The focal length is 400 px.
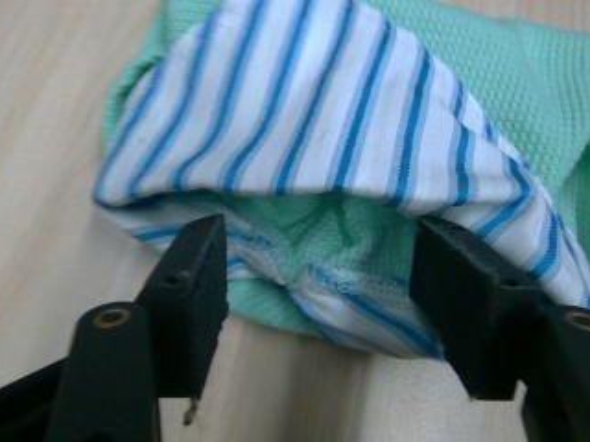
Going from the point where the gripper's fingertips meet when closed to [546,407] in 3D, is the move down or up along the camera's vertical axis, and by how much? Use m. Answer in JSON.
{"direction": "down", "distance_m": 0.022}

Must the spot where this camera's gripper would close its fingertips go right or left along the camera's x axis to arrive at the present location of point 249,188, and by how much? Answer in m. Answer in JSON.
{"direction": "left", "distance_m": 0.017}

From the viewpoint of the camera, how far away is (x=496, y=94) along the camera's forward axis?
12.7cm

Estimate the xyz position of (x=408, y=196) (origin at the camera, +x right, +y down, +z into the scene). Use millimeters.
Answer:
(25, -5, 88)

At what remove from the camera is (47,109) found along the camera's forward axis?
0.476 ft

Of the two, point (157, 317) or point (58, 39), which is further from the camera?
point (58, 39)

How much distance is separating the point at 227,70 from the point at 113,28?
8.4cm

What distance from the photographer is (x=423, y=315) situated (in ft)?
0.31

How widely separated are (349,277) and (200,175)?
0.05 meters

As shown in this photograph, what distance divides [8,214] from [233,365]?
0.302ft

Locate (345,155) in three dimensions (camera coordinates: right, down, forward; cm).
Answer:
(1.1, -1.5, 9.1)

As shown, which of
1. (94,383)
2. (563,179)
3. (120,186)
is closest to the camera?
(94,383)

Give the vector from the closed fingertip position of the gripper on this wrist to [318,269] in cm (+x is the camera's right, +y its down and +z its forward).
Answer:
(0.0, 0.7, 0.6)

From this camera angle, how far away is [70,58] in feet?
0.50

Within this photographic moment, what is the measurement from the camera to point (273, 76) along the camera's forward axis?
0.10m

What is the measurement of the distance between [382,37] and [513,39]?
60 mm

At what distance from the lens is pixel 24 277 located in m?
0.13

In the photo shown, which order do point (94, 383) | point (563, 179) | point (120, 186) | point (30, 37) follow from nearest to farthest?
point (94, 383) < point (120, 186) < point (563, 179) < point (30, 37)

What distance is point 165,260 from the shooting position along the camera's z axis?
7.9 cm

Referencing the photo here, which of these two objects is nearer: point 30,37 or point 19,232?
point 19,232

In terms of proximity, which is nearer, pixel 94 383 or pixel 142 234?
pixel 94 383

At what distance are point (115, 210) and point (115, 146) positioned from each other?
0.02 meters

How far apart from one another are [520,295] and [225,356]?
0.285 ft

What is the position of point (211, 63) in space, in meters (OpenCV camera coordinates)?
(-0.023, -0.043, 0.107)

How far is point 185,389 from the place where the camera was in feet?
0.24

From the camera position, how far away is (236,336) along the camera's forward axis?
0.413 ft

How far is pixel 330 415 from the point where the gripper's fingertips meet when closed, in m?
0.05
